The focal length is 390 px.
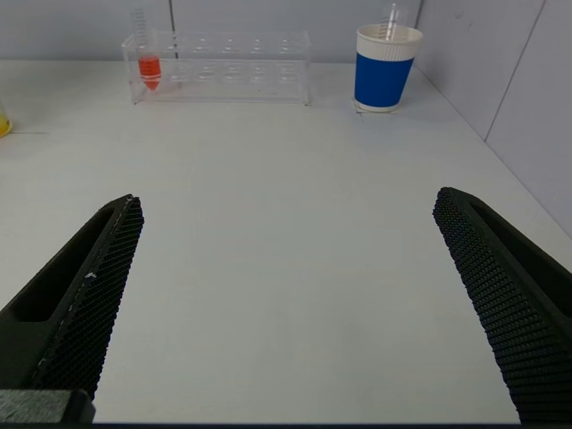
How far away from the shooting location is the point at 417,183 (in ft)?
1.28

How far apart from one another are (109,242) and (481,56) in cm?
50.2

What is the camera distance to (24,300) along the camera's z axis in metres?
0.08

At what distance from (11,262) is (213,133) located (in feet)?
0.82

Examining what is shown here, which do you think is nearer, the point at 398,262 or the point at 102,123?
the point at 398,262

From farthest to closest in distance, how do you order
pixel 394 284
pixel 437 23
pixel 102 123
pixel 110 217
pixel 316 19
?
pixel 316 19, pixel 437 23, pixel 102 123, pixel 394 284, pixel 110 217

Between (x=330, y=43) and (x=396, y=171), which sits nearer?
(x=396, y=171)

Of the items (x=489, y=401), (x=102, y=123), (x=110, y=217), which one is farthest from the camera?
(x=102, y=123)

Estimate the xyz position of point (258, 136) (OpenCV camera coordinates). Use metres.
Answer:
(-0.032, -0.091, 0.450)

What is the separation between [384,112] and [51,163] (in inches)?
15.73

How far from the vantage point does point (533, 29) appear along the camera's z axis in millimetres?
385

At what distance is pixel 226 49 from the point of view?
0.65 metres

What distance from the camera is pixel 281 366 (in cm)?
22.9

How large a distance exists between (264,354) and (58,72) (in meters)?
0.59

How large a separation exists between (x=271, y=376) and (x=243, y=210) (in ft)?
0.51

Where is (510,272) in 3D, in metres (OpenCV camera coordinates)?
(0.051, 0.013, 0.091)

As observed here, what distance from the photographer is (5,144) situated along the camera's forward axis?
41.2 centimetres

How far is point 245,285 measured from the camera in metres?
0.28

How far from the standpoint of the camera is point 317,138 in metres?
0.45

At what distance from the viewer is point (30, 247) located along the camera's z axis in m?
0.29

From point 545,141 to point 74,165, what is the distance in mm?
454

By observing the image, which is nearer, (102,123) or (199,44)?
(102,123)

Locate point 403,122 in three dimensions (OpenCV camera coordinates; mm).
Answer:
(145, -114, 494)
